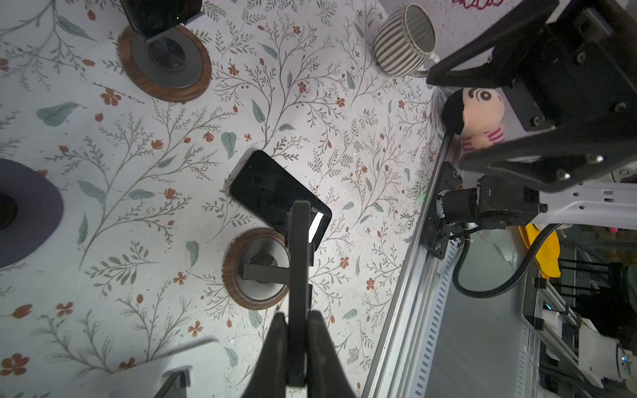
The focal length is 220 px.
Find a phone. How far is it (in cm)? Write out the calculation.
Pixel: (264, 187)
Edge pixels: (268, 223), (299, 182)
Size in the image = √((299 - 268)² + (223 - 182)²) = 51 px
Physical size ≈ 6.9 cm
Distance from the camera = focal length · physical size / size in the image = 220 · 6.9 / 51 = 29.8 cm
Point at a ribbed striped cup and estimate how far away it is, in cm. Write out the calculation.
Pixel: (405, 37)
Edge pixels: (373, 47), (435, 37)
Size in the image = √((435 - 373)² + (47 - 37)²) = 63 px
Physical size ≈ 11.2 cm
Distance from the camera = focal length · physical size / size in the image = 220 · 11.2 / 63 = 39.1 cm
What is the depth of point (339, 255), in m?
0.347
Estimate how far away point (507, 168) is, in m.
0.158
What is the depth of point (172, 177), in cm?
25.3
